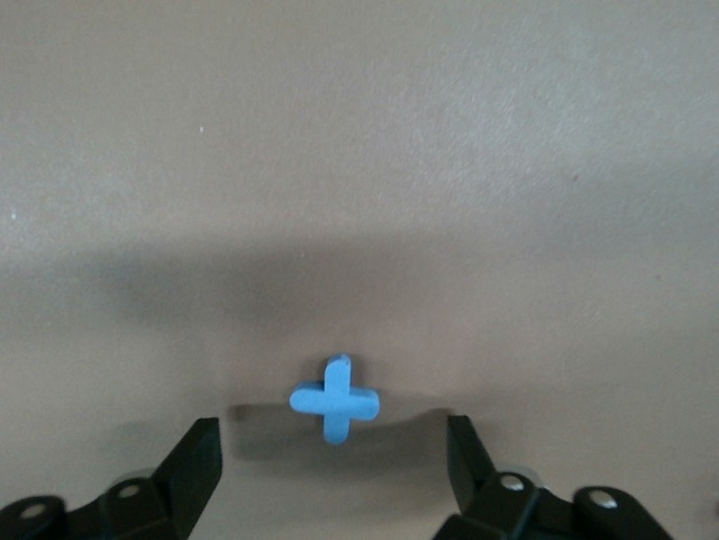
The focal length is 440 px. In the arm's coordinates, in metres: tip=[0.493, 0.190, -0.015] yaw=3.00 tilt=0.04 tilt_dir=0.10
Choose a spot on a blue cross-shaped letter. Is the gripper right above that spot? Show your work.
Blue cross-shaped letter: pixel (333, 398)
Going straight down, the gripper lands at: (333, 430)
Offset right in the picture ~ 0.002 m
Offset up in the picture ~ 0.020 m
Picture right, in the arm's axes = (cos(yaw), sin(yaw)) = (cos(3.00), sin(3.00)) = (-0.990, 0.141)
Picture up, in the arm's axes = (-sin(yaw), cos(yaw)) = (-0.141, -0.990)
Move = offset right * picture right + offset up * picture up = 0.002 * (-0.990, 0.141) + 0.020 * (-0.141, -0.990) = (-0.005, -0.020) m
Goal = tip + move = (0.493, 0.190) + (-0.005, -0.020) = (0.488, 0.170) m
Length of the move = sqrt((-0.005)**2 + (-0.020)**2) = 0.021 m
Lined up (within 0.02 m)? 0.021 >= 0.02, so no
